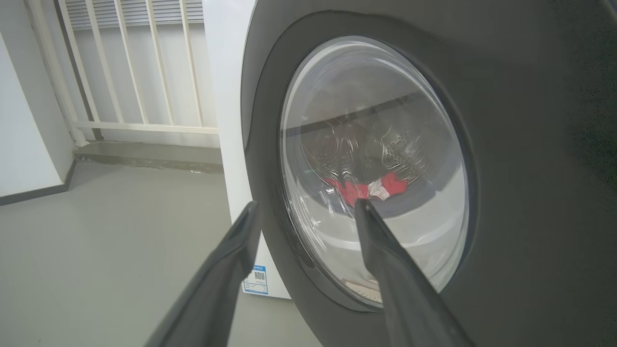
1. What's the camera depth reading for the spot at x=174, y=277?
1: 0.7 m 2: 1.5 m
1
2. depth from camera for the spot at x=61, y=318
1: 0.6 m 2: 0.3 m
1
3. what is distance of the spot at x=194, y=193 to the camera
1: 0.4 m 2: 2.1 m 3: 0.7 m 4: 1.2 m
4
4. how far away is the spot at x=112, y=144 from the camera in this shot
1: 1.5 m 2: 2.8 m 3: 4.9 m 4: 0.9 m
1
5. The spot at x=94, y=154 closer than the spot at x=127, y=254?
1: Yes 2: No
2
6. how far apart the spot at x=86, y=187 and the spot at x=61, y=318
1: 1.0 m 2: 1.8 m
1
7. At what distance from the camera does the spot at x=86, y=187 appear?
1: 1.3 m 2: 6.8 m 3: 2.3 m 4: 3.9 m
1
